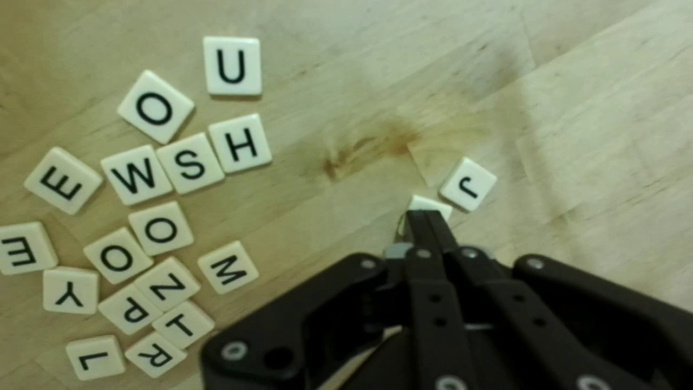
Input: Depth estimate for the spot at (189, 273), please. In cm, please. Tell me briefly.
Output: Roughly 16.3 centimetres from the viewpoint.
Input: Looking at this photo, what's the depth of the spot at (456, 184)? In cm, please. Tell me briefly.
Output: 16.9 centimetres.
Input: Quick one: depth of the spot at (193, 91)? In cm, please. Tell me briefly.
Output: Roughly 14.1 centimetres from the viewpoint.
Input: Give the depth of the spot at (103, 355) relative to the camera. In cm, please. Tell me briefly.
Output: Maybe 16.9 centimetres.
Input: How far from the camera would you say the spot at (606, 365) is? In cm, please. Tell me briefly.
Output: Around 7.3 centimetres.
Input: How far is the spot at (335, 223) from where the picture was taken? In cm, please. Tell me briefly.
Output: Looks like 16.9 centimetres.
